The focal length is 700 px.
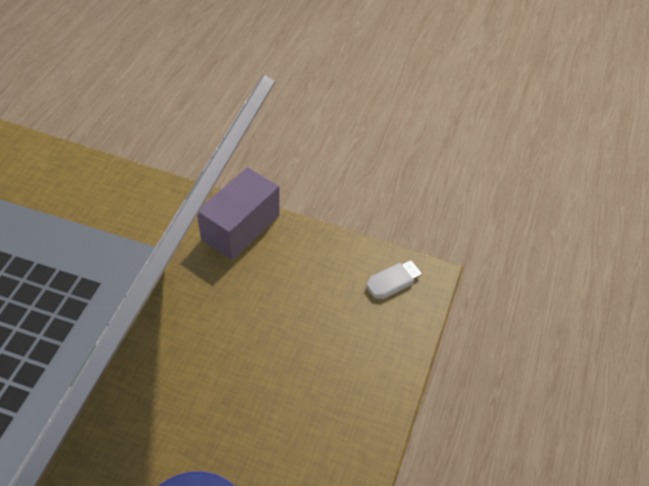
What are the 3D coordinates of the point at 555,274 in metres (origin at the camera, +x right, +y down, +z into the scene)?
(0.447, 0.061, 1.356)

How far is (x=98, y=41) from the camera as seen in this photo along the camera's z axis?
1728mm

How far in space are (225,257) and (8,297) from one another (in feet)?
0.53

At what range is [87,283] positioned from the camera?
1.737ft

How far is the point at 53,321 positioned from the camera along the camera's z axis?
0.51m

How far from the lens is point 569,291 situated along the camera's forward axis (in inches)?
52.44

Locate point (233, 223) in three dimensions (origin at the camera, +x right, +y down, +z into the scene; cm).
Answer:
(-7.0, -1.5, 54.0)

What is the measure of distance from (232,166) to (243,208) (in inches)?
37.83

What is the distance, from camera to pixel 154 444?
469 mm

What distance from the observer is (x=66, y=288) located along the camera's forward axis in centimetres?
52.6

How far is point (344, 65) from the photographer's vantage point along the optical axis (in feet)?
5.62

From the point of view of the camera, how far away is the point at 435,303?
54.8cm

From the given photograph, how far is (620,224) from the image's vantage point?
1.44 m

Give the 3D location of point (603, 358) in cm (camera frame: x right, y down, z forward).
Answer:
(49.8, 20.6, 124.7)
